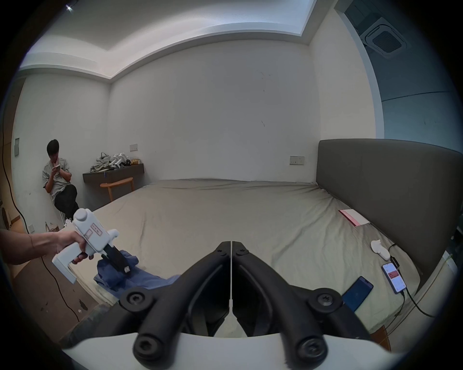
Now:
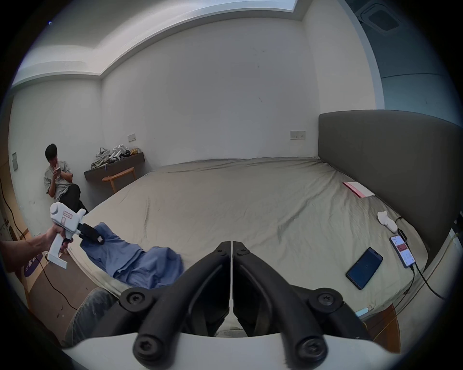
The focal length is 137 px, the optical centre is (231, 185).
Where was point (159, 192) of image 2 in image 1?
[156, 207]
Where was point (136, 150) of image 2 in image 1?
[137, 160]
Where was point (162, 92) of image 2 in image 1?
[168, 106]
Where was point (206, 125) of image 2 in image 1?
[208, 144]
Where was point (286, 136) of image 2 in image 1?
[285, 161]
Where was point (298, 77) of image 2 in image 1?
[302, 102]
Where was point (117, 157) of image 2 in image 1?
[117, 165]
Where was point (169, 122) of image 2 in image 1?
[172, 137]
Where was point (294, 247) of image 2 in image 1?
[287, 275]
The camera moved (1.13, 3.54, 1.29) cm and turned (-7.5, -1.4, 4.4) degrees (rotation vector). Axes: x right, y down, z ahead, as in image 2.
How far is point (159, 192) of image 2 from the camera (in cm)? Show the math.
In image 1: (156, 207)
Lens distortion: too large to triangulate
Depth ≈ 87.7 cm
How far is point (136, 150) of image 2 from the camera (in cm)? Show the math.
In image 1: (137, 160)
Lens distortion: too large to triangulate
Depth ≈ 155.1 cm
